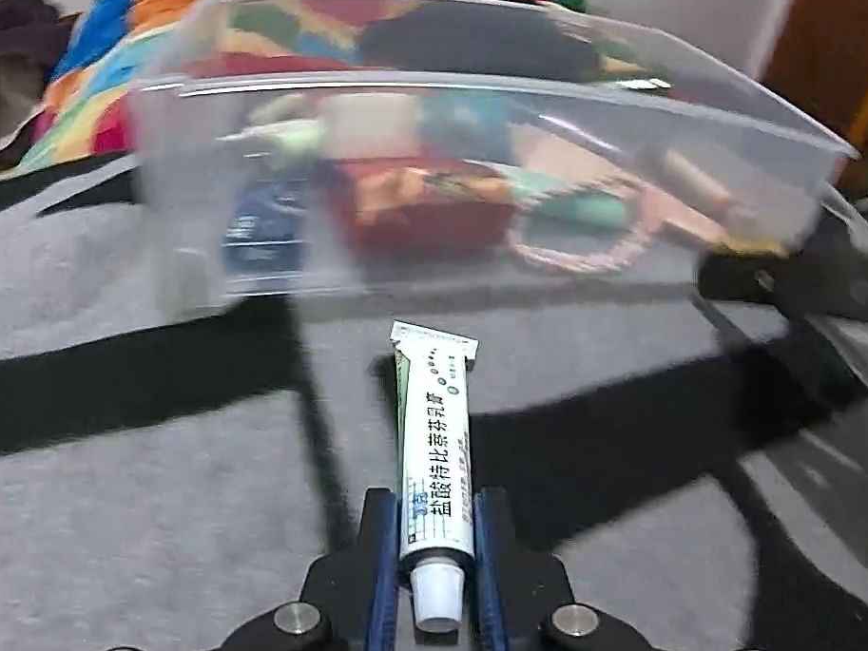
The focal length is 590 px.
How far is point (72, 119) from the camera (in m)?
0.426
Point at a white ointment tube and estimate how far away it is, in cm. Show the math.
Pixel: (435, 451)
Edges: (399, 482), (472, 482)
Apparent size = 472 - 399 = 73 px
True size ~ 1.6 cm
Distance = focal length * true size / apparent size = 590 * 1.6 / 73 = 12.9 cm
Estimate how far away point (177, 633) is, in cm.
10.1
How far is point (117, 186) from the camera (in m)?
0.206
